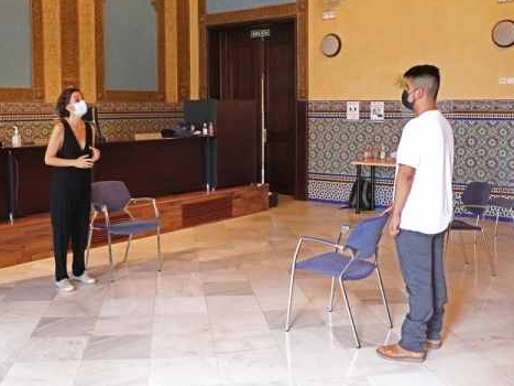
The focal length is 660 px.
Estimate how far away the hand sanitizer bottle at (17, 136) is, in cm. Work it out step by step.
Opposite edges: (16, 126), (16, 147)
True size ≈ 19.6 cm
Size in pixels = 147 - 126 = 21 px
Distance = focal length × true size / size in pixels = 660 × 19.6 / 21 = 616.0 cm
